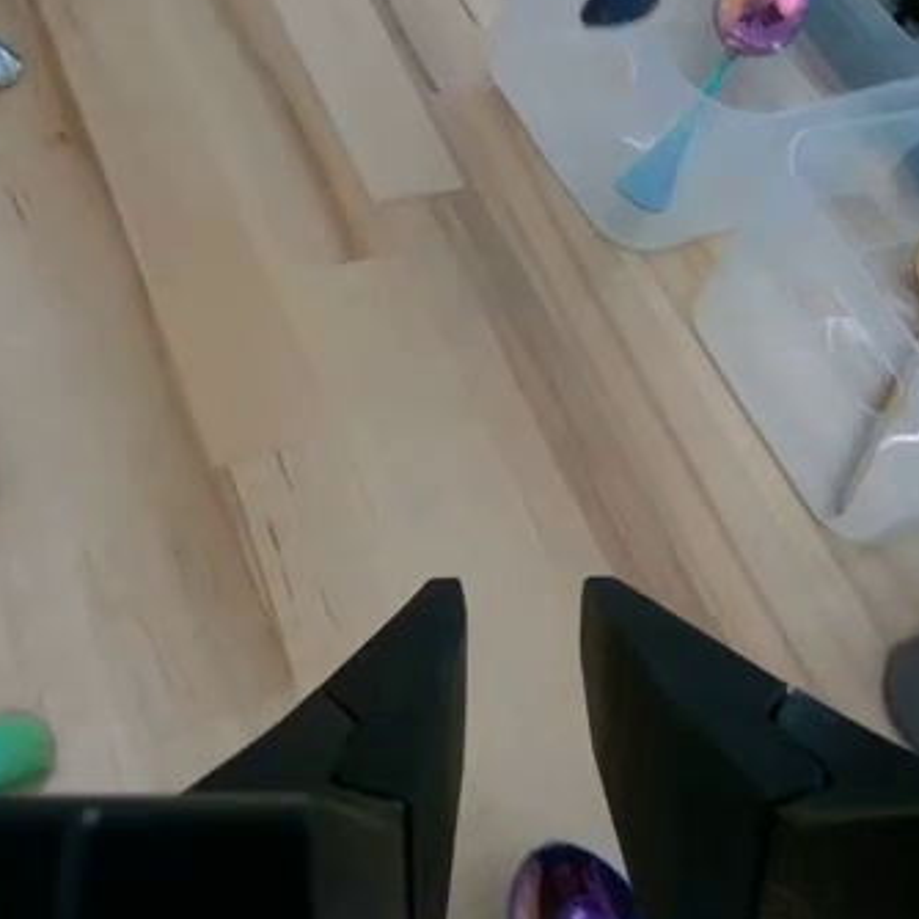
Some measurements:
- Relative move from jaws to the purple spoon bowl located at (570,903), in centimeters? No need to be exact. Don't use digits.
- right by two centimetres; down by twelve centimetres; forward by seven centimetres
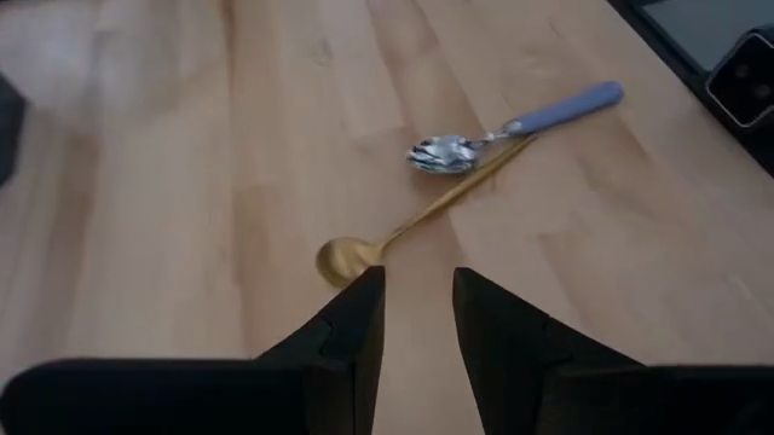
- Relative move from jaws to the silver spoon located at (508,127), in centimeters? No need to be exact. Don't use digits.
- right by seven centimetres; up by two centimetres; forward by nineteen centimetres
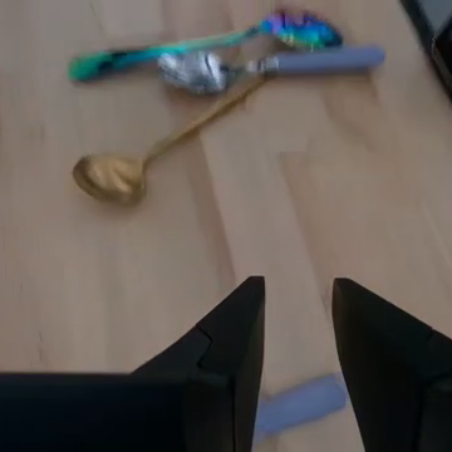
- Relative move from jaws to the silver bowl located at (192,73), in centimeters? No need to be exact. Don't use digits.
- left by six centimetres; up by six centimetres; forward by nineteen centimetres
